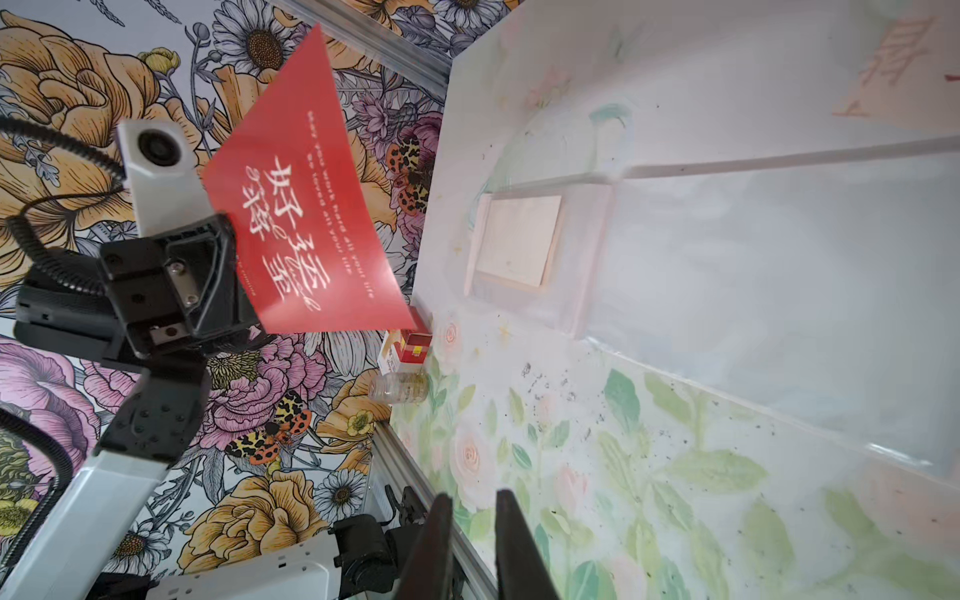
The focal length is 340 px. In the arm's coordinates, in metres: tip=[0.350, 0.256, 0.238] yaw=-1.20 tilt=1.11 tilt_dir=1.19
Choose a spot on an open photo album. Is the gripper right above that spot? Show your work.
Open photo album: pixel (728, 260)
Where the gripper would land: (761, 440)
Offset right in the image ~ 0.000 m
Offset up in the image ~ 0.113 m
Image right, in the arm's axes = (cos(yaw), sin(yaw)) = (cos(-1.20), sin(-1.20)) = (0.362, -0.932)
Image up, in the arm's axes = (-sin(yaw), cos(yaw)) = (0.932, 0.362)
Move = offset right * image right + offset up * image up = 0.000 * (0.362, -0.932) + 0.113 * (0.932, 0.362) = (0.105, 0.041) m
Target = tip + move = (0.350, 0.256) + (0.105, 0.041) = (0.455, 0.297) m
Length of the move = sqrt(0.105**2 + 0.041**2) = 0.113 m
Lined up (within 0.02 m)? 0.113 >= 0.02, so no
